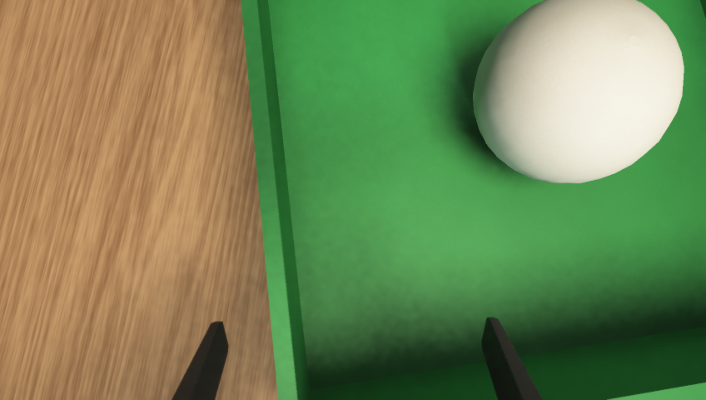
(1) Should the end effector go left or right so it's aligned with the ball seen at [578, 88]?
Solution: right
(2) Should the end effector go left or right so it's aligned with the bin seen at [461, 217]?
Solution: right
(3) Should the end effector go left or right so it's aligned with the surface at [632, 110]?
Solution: right
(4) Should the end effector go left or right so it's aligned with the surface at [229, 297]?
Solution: left
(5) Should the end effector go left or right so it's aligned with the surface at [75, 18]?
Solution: left
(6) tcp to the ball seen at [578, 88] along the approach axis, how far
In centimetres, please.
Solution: 4.3
